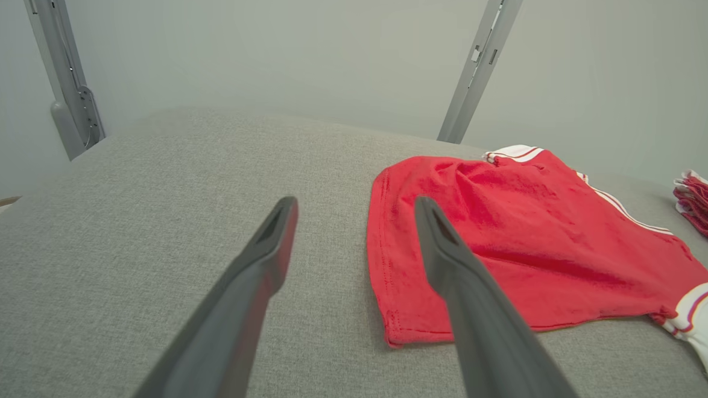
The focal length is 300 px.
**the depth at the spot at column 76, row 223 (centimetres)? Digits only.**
23.8

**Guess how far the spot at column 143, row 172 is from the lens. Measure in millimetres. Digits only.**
304

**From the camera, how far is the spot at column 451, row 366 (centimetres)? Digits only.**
21.3

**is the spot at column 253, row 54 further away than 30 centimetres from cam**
Yep.

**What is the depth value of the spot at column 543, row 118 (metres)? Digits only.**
0.803

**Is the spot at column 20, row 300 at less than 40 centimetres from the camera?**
Yep.

